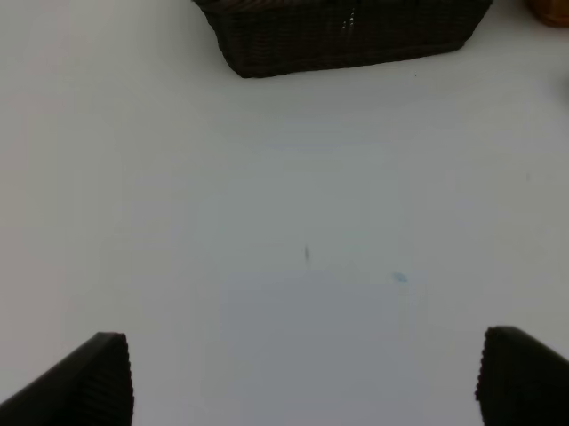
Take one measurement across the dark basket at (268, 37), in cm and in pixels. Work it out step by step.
Physical span ≈ 24.6 cm
Edges: (218, 38), (468, 38)
Span in pixels = 468 − 218 = 250 px
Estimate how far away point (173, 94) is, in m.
0.518
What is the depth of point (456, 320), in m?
0.383
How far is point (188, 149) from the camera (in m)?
0.477
